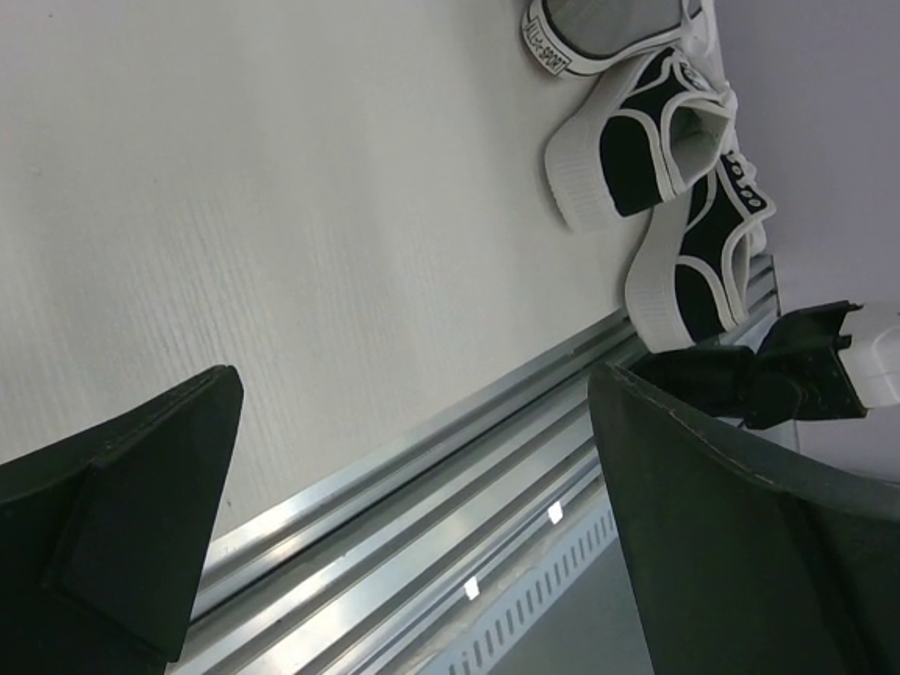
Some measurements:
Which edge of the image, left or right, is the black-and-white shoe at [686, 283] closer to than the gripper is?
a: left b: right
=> b
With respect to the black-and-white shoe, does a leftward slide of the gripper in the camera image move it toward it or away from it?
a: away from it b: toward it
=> a
